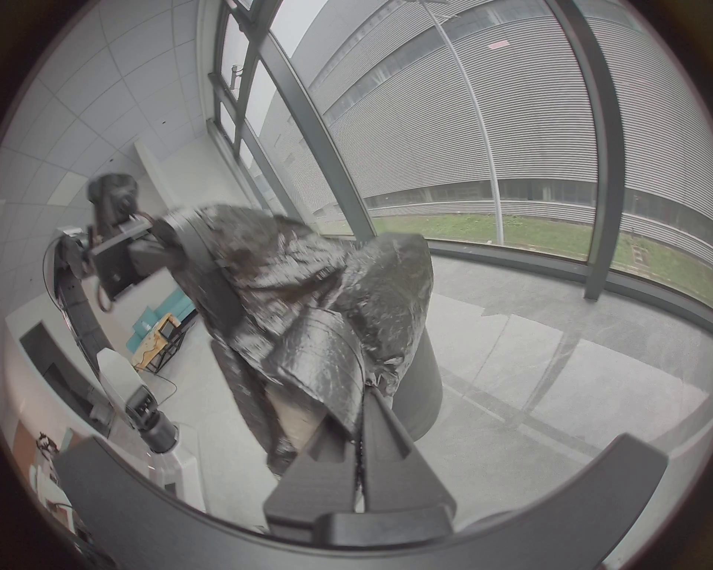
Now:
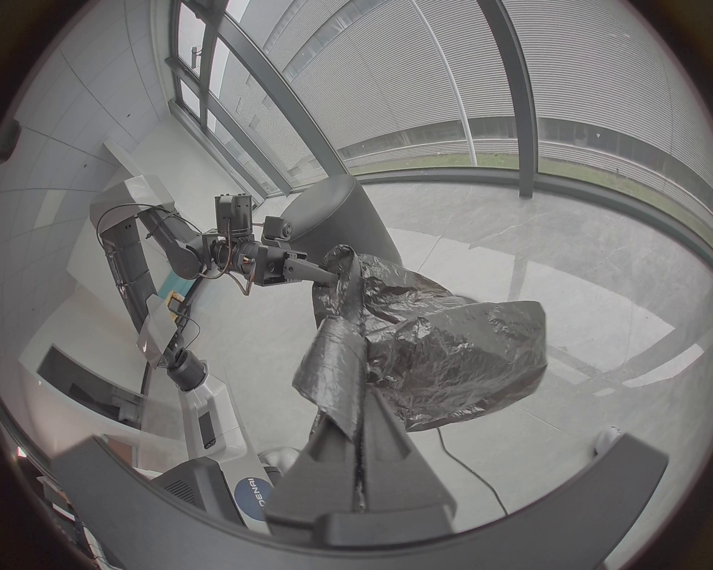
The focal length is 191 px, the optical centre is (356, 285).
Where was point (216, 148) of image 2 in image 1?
[245, 178]
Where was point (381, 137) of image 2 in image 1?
[406, 192]
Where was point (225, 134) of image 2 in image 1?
[255, 167]
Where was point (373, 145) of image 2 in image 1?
[396, 199]
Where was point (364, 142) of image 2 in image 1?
[388, 195]
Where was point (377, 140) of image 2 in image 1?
[401, 195]
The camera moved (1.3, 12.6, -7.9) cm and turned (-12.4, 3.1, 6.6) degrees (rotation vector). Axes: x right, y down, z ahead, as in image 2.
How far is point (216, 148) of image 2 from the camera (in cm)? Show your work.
Match in image 1: (245, 178)
Lens distortion: too large to triangulate
Depth ≈ 246.9 cm
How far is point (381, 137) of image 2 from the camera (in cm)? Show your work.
Match in image 1: (406, 192)
Lens distortion: too large to triangulate
Depth ≈ 106.1 cm
